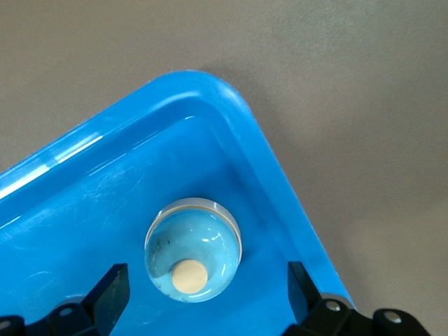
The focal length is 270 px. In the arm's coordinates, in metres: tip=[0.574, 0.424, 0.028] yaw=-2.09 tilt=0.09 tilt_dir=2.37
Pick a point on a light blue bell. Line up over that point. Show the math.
Light blue bell: at (194, 258)
Spot straight below the gripper: (207, 267)
Gap right in the image ≈ -0.006 m
Gap up in the image ≈ 0.013 m
Image right, in the arm's axes = (cos(yaw), sin(yaw)) = (cos(-2.09), sin(-2.09)) = (-0.496, -0.868)
Image up, in the arm's axes = (-sin(yaw), cos(yaw)) = (0.868, -0.496)
Move = gap right × image right + gap up × image up = -0.006 × (-0.496, -0.868) + 0.013 × (0.868, -0.496) = (0.014, -0.001) m
New position = tip + move = (0.574, 0.424) + (0.014, -0.001) = (0.588, 0.423) m
Distance to move = √(0.014² + (-0.001)²) = 0.014 m
Already lined up (within 0.02 m)? 0.014 < 0.02, so yes
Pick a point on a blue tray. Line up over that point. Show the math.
Blue tray: at (231, 113)
Spot straight below the gripper: (207, 267)
Gap right in the image ≈ 0.015 m
Gap up in the image ≈ 0.091 m
Image right, in the arm's axes = (cos(yaw), sin(yaw)) = (cos(-2.09), sin(-2.09)) = (-0.496, -0.868)
Image up, in the arm's axes = (-sin(yaw), cos(yaw)) = (0.868, -0.496)
Move = gap right × image right + gap up × image up = 0.015 × (-0.496, -0.868) + 0.091 × (0.868, -0.496) = (0.072, -0.058) m
New position = tip + move = (0.574, 0.424) + (0.072, -0.058) = (0.646, 0.366) m
Distance to move = √(0.072² + (-0.058)²) = 0.092 m
Already lined up (within 0.02 m)? 0.092 ≥ 0.02, so no
